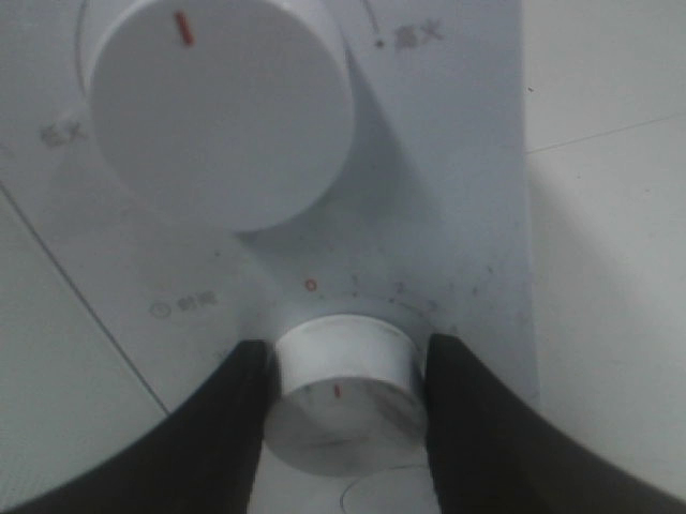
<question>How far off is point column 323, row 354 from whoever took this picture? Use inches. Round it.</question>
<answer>approximately 4 in</answer>
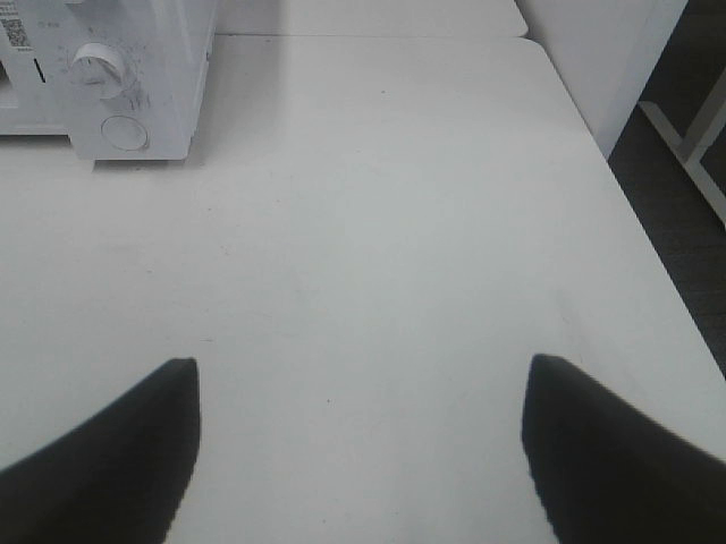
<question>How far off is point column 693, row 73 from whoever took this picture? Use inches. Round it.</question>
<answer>approximately 83 in</answer>
